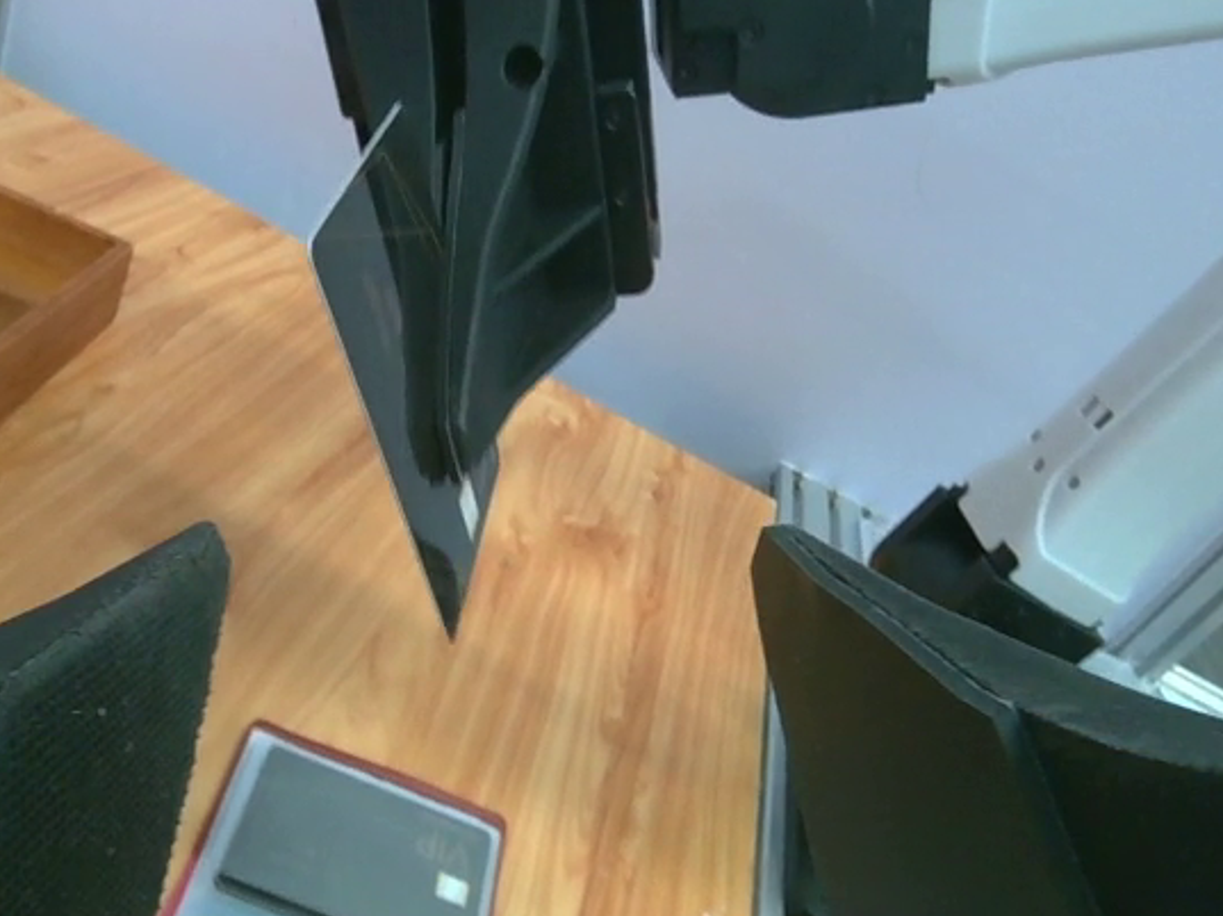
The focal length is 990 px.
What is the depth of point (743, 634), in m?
0.547
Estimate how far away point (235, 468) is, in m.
0.480
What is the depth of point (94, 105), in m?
0.778
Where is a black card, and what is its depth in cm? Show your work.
Location: (349, 853)
Opposite edges: (242, 816), (482, 902)
Size in pixels = √((482 - 242)² + (902 - 816)²) = 255 px
Physical size ≈ 8.5 cm
Depth = focal length × physical size / size in pixels = 990 × 8.5 / 255 = 33.0 cm
